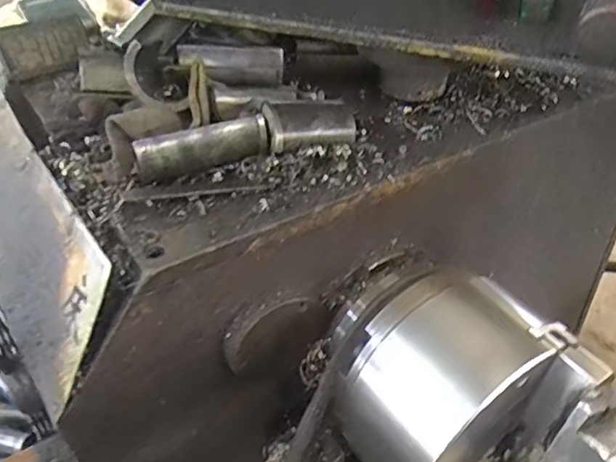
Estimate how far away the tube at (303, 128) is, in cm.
52.3
